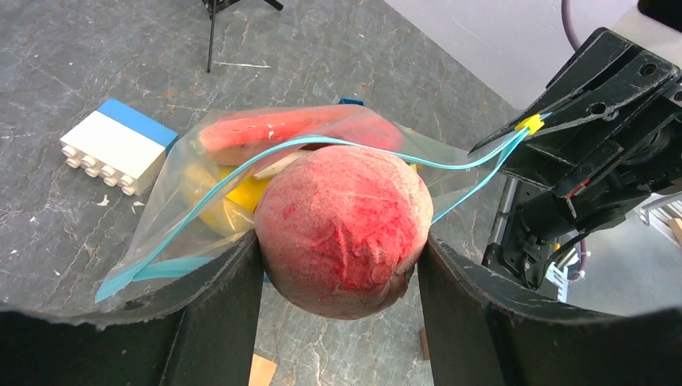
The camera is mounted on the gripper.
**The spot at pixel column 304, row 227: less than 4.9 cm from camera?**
no

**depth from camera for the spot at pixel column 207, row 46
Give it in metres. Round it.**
roughly 0.42 m

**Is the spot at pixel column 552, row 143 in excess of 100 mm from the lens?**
yes

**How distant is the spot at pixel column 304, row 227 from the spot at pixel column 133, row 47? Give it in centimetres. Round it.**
roughly 38 cm

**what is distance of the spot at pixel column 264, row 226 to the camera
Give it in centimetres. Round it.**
roughly 12 cm

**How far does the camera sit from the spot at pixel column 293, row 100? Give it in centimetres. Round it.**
roughly 44 cm

